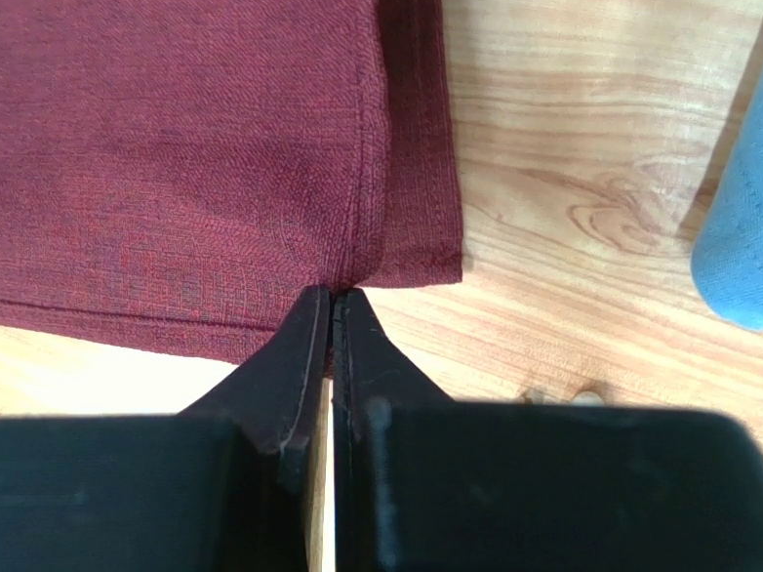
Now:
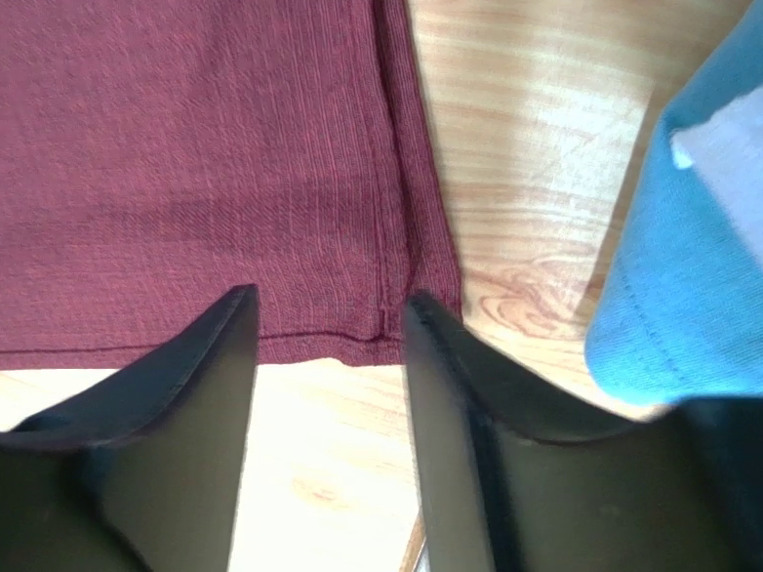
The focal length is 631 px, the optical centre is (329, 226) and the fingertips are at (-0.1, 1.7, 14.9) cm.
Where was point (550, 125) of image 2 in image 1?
out of view
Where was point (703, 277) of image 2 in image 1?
out of view
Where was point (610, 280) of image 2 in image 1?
[726, 180]
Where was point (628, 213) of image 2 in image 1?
[751, 101]
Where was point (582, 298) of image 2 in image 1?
[689, 207]
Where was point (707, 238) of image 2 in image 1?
out of view
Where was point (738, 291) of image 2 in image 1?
out of view
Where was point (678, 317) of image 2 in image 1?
out of view
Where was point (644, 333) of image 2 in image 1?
out of view
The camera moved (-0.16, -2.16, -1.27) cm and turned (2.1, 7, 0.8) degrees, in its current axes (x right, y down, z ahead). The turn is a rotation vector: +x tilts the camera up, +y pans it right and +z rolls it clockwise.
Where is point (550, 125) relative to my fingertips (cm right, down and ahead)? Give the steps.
Match in image 1: out of view, so can't triangulate
Estimated depth ≈ 17.1 cm
Right of the camera = (x − centre x) × depth / focal length = (550 − 329) × 17.1 / 631 = 6.0 cm
Down from the camera = (y − centre y) × depth / focal length = (125 − 226) × 17.1 / 631 = -2.7 cm
From the fingertips = (right, down, depth) − fingertips = (6.0, -2.7, 17.1) − (-0.1, 1.7, 14.9) = (6.1, -4.4, 2.2) cm
Between the fingers? no
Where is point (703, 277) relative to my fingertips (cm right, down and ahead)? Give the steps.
Match in image 1: out of view, so can't triangulate
Estimated depth ≈ 15.7 cm
Right of the camera = (x − centre x) × depth / focal length = (703 − 329) × 15.7 / 631 = 9.3 cm
Down from the camera = (y − centre y) × depth / focal length = (277 − 226) × 15.7 / 631 = 1.3 cm
From the fingertips = (right, down, depth) − fingertips = (9.3, 1.3, 15.7) − (-0.1, 1.7, 14.9) = (9.4, -0.4, 0.8) cm
Between the fingers? no
